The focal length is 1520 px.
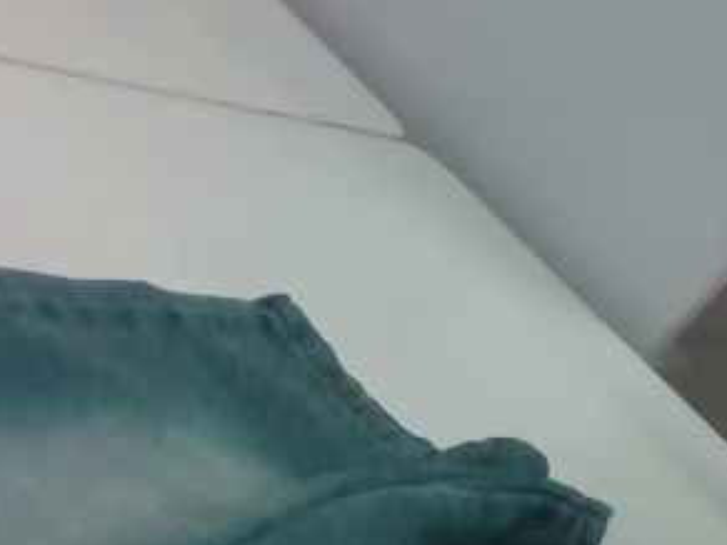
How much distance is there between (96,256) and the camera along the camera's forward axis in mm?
535

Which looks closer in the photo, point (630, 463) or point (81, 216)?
point (81, 216)

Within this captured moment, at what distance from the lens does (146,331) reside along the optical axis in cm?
51.0

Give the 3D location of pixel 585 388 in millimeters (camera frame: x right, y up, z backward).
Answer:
(113, -59, -769)

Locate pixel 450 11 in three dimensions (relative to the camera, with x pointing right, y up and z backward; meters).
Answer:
(0.055, 0.162, -0.964)

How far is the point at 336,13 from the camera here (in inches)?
39.39

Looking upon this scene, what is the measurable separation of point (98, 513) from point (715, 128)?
0.58 m

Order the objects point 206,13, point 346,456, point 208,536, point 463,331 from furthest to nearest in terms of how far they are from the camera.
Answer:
point 206,13
point 463,331
point 346,456
point 208,536

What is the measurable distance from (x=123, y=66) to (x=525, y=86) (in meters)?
0.31

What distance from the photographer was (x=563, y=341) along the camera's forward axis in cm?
80.8

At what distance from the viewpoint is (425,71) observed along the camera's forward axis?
973mm

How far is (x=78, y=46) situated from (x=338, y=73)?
28.2 centimetres

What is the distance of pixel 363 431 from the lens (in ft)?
1.81

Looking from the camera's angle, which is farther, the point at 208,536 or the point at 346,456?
the point at 346,456

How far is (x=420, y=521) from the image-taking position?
1.450 feet

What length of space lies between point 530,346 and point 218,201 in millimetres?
197

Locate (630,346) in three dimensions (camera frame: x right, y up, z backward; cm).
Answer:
(16.2, -4.4, -91.6)

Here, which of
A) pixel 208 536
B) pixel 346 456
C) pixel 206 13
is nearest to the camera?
pixel 208 536

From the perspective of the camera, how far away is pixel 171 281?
556mm

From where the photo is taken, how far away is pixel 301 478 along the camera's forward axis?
496 mm

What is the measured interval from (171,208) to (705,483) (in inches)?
12.79

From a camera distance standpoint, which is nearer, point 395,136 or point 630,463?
point 630,463

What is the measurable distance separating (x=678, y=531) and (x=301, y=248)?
0.704 feet
